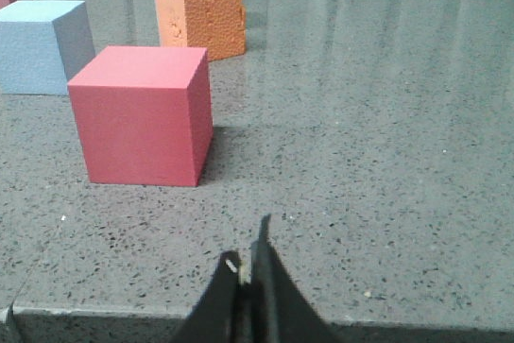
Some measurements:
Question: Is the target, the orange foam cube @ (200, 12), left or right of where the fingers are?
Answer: left

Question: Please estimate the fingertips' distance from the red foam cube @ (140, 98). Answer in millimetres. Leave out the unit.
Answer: 142

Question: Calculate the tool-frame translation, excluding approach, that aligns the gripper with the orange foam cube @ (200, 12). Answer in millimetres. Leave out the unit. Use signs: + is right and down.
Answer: -40, -47

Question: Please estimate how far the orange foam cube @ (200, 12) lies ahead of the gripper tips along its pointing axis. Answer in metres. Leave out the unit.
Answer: 0.322

